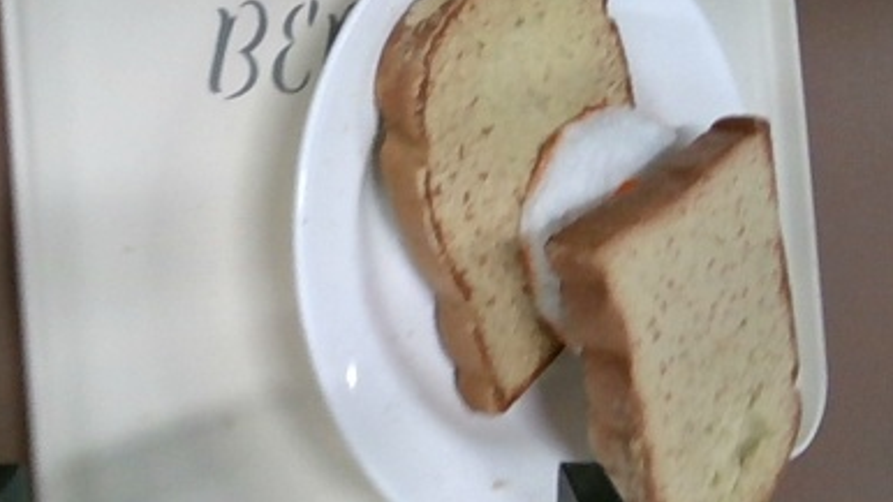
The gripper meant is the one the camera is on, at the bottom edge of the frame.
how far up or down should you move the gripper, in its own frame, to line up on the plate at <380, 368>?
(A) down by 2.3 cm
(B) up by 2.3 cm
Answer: (A) down by 2.3 cm
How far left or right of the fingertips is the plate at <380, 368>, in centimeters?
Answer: right by 1.9 cm
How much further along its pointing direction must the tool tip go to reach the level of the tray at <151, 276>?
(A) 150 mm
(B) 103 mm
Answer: (B) 103 mm
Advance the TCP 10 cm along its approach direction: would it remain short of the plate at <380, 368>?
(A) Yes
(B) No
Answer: (A) Yes
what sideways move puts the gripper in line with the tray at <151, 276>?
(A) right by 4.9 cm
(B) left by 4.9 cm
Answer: (B) left by 4.9 cm
